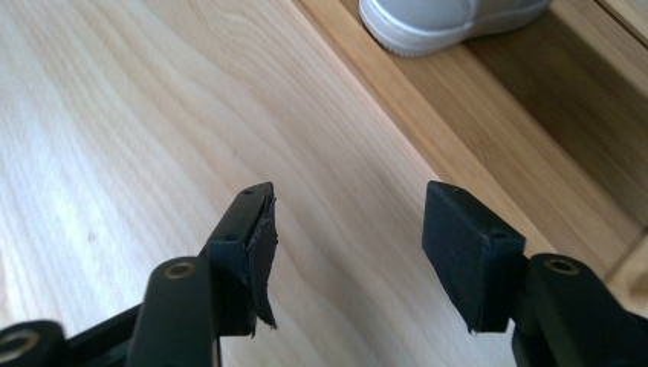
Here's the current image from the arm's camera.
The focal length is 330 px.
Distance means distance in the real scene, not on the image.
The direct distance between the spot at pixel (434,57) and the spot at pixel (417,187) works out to 3.7 in.
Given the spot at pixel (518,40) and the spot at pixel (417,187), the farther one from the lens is the spot at pixel (518,40).
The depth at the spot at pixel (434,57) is 8.5 in.
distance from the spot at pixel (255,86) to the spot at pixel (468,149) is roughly 5.0 in
